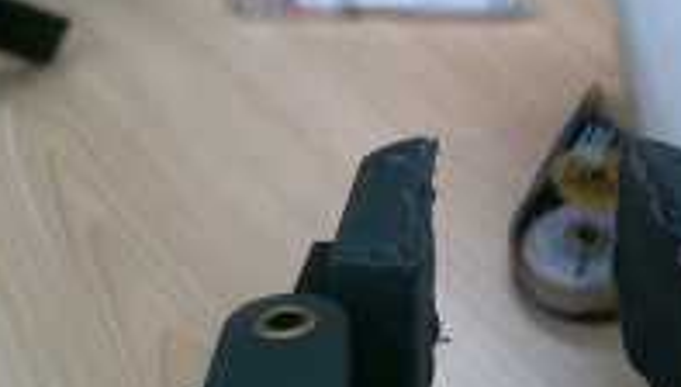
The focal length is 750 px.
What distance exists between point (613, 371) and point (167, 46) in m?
0.243

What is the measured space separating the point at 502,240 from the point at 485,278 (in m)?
0.016

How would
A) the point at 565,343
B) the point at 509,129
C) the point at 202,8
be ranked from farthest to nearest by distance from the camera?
the point at 202,8, the point at 509,129, the point at 565,343

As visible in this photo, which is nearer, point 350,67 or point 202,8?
point 350,67

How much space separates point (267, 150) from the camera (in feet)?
0.959

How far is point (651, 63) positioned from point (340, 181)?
13.9cm

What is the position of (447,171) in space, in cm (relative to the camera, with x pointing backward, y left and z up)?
(-26.9, -3.9, 0.8)

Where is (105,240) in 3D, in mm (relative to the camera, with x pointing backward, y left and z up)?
(-274, 78, -15)

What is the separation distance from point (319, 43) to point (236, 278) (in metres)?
0.129

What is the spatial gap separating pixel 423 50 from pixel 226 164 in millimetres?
98

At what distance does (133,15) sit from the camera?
1.236 ft

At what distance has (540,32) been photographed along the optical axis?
0.319 m

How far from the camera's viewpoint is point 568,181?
23.7cm

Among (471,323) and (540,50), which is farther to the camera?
(540,50)

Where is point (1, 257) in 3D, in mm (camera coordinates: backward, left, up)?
(-276, 112, -21)

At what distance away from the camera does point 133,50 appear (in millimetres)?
354

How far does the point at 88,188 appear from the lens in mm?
294

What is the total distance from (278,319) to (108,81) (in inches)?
11.38

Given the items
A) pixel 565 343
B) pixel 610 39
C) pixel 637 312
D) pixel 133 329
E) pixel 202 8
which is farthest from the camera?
pixel 202 8

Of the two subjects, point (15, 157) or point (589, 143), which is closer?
point (589, 143)

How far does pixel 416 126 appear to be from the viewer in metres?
0.289

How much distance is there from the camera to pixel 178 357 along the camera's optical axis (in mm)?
234

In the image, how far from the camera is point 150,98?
0.327 meters
